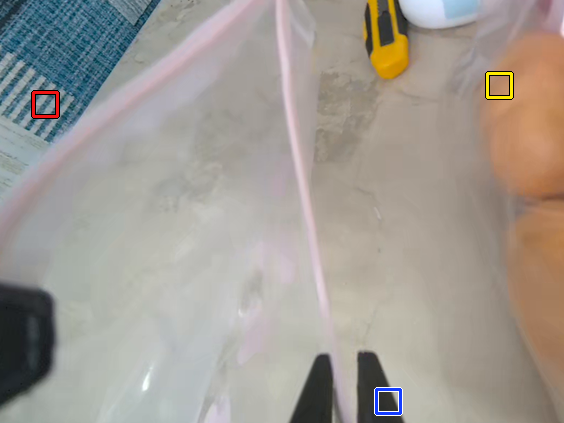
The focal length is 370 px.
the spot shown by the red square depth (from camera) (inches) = 22.0
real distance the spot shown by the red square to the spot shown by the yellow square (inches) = 23.1
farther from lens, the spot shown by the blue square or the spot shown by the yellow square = spot shown by the yellow square
